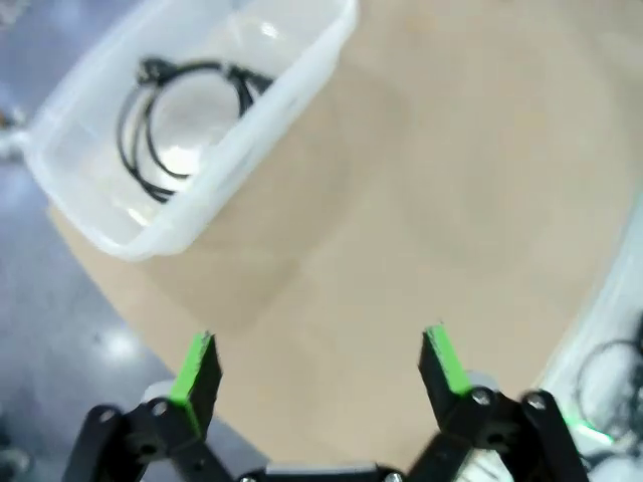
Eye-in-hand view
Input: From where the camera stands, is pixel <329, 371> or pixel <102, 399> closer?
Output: pixel <329, 371>
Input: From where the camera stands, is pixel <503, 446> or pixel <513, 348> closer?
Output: pixel <503, 446>
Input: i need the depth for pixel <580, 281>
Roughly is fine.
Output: about 36 centimetres
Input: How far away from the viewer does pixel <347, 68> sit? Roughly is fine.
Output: about 41 centimetres
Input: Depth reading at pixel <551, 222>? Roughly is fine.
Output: about 37 centimetres
